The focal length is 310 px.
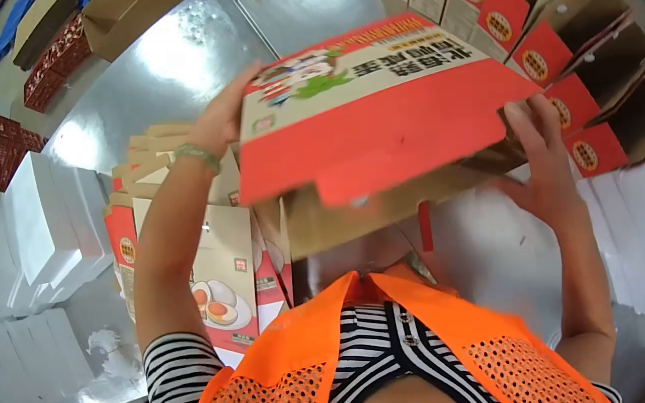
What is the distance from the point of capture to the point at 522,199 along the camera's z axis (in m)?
0.284

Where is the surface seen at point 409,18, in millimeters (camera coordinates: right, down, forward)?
(131, -276, 394)

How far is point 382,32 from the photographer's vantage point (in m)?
0.383

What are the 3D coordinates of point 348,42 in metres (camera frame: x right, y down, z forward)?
(0.035, -0.224, 0.395)

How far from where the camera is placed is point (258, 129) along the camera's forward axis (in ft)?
1.006

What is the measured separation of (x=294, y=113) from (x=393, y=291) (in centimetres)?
20.9

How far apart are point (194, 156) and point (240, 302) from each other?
0.289 m

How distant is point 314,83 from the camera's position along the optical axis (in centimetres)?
34.1

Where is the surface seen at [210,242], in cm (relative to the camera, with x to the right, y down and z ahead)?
(-20.0, 7.6, 52.5)

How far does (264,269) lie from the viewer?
0.525 metres

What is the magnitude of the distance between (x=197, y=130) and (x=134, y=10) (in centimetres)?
109.8

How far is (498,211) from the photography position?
56.2cm

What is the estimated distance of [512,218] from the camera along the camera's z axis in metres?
0.555

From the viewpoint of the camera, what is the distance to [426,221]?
0.583 m

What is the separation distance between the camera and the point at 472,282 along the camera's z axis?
1.862 feet

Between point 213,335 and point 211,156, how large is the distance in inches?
15.00

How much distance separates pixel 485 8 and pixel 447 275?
1.717 feet
